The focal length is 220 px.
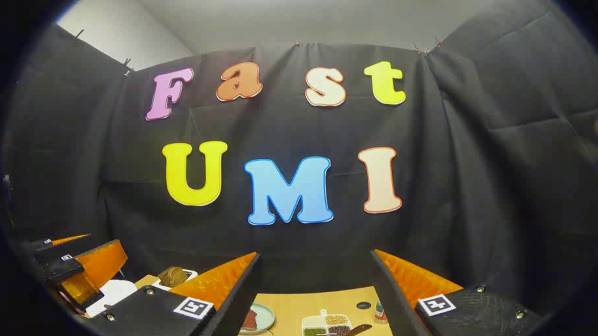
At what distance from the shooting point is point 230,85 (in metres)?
0.884

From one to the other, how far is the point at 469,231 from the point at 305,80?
1.046 m

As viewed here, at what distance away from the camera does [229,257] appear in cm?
78.8

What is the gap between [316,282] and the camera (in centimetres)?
76.7

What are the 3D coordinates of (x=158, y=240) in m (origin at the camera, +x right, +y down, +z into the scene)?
(-0.661, 0.383, 0.767)

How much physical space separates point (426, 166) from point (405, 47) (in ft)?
3.460

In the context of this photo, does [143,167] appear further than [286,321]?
Yes

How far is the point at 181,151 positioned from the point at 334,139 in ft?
2.206

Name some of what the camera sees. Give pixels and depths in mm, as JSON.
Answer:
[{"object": "plate", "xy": [259, 318], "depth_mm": 539}]

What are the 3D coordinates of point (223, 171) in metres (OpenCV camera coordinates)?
(-0.312, 0.017, 0.830)

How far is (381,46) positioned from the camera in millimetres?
1001

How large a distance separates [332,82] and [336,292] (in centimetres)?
106.4

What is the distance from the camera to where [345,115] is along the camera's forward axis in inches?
35.05

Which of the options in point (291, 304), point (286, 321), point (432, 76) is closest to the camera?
point (286, 321)

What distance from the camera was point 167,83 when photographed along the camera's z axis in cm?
87.4

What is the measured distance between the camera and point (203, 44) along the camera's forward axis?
196.9cm

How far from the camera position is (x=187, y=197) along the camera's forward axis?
806 millimetres

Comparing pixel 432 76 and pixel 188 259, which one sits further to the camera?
pixel 432 76
